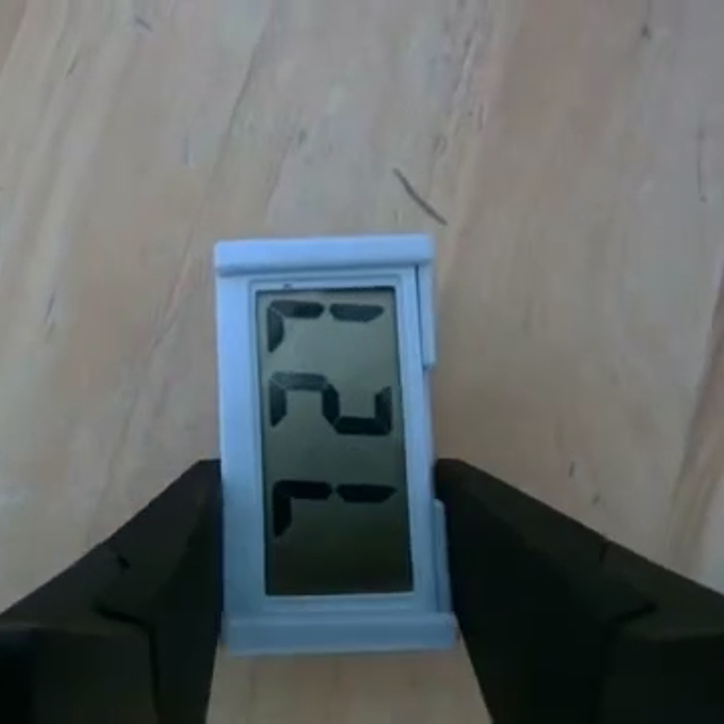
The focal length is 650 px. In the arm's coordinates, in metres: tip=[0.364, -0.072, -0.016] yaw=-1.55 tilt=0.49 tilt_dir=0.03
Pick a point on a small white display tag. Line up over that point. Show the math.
Small white display tag: at (326, 473)
Spot straight below the gripper: (326, 482)
Gap right in the picture ≈ -0.002 m
Gap up in the picture ≈ 0.002 m
Picture right, in the arm's axes = (cos(yaw), sin(yaw)) = (cos(-1.55), sin(-1.55)) = (0.021, -1.000)
Picture up, in the arm's axes = (-sin(yaw), cos(yaw)) = (1.000, 0.021)
Move = gap right × picture right + gap up × picture up = -0.002 × (0.021, -1.000) + 0.002 × (1.000, 0.021) = (0.002, 0.002) m
New position = tip + move = (0.364, -0.072) + (0.002, 0.002) = (0.366, -0.070) m
Distance to move = √(0.002² + 0.002²) = 0.003 m
Lined up to begin with (within 0.02 m)? 0.003 < 0.02, so yes
